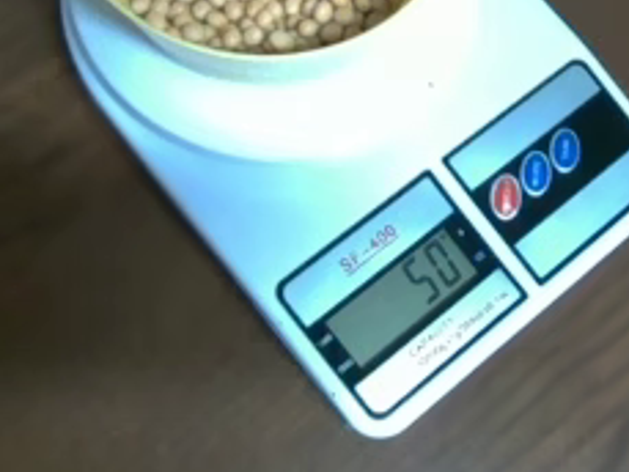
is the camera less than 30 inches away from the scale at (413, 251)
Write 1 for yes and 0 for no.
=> 1
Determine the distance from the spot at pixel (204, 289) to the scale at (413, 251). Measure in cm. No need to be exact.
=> 7 centimetres.
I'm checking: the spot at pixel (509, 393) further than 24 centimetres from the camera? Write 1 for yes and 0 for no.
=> 1
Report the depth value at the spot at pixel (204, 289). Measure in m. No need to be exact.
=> 0.31 metres.
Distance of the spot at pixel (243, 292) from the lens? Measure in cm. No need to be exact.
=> 31 centimetres.
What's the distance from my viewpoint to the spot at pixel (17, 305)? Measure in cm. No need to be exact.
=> 31 centimetres.
